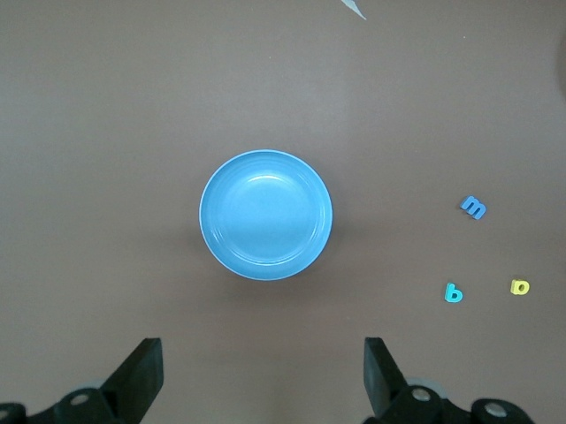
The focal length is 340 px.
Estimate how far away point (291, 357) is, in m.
0.573
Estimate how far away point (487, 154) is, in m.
0.524
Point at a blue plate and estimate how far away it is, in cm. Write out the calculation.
Location: (266, 207)
Edge pixels: (200, 215), (332, 215)
Size in pixels = 332 - 200 = 132 px
Physical size ≈ 19.5 cm
Distance from the camera = focal length × physical size / size in pixels = 340 × 19.5 / 132 = 50.2 cm
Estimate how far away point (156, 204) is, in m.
0.529
